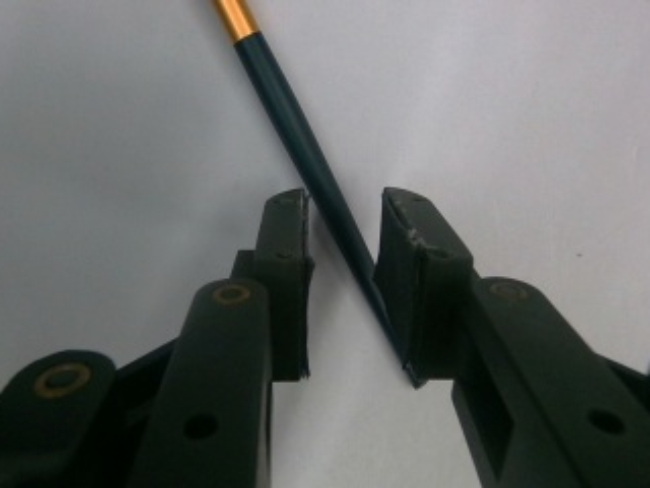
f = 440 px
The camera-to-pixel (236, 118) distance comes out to 4.4 in.
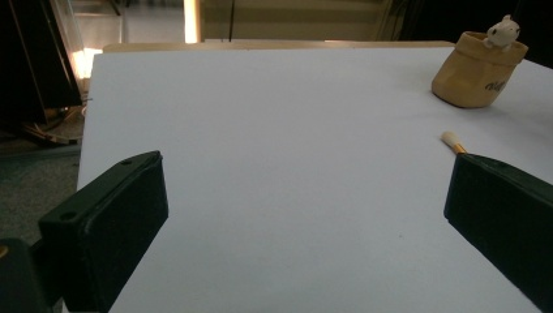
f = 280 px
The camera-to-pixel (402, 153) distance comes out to 10.3 in.
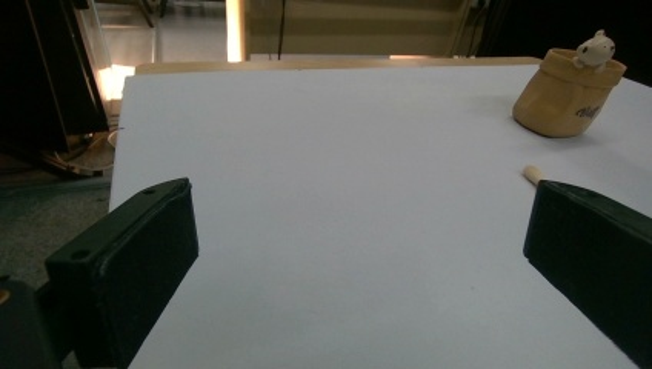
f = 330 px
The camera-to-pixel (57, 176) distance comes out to 46.0 in.
